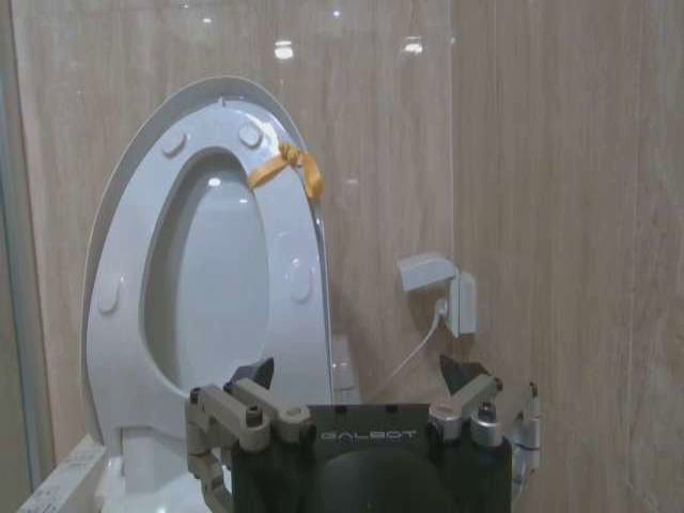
(1) how far past the point at (x=592, y=174) is the point at (x=385, y=58), depth-wise
I need it in millimetres.
Solution: 452 mm
(2) Between the point at (x=487, y=312) and the point at (x=362, y=169), which is nearer the lens?
Solution: The point at (x=487, y=312)
(3) Could you check which is nearer to the camera, the point at (x=430, y=354) or the point at (x=157, y=264)?
Solution: The point at (x=157, y=264)
(4) Checking: how far is the point at (x=293, y=237) from my camera right now, in millimetres?
Solution: 500 mm
(5) Using depth, how far is the point at (x=157, y=264) from the point at (x=362, y=169), in millimetres?
Solution: 455 mm
(6) Using depth, how far is the point at (x=487, y=312) from the point at (x=385, y=58), in millimetres?
Solution: 487 mm
(7) Tell me the distance between the point at (x=293, y=237) and the point at (x=430, y=354). I need it in millimetres.
Solution: 424 mm
